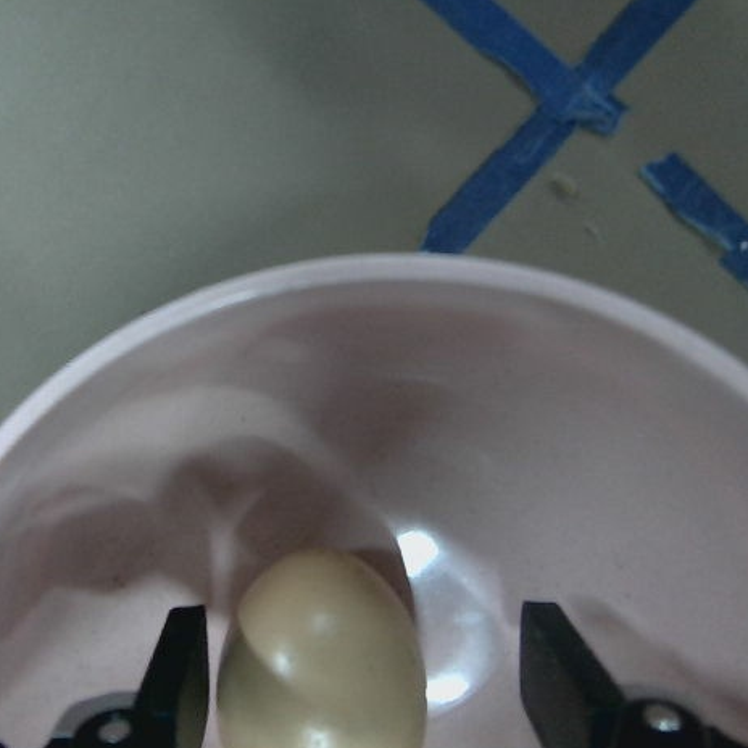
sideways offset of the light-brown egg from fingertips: 0.010 m to the left
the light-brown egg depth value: 0.137 m
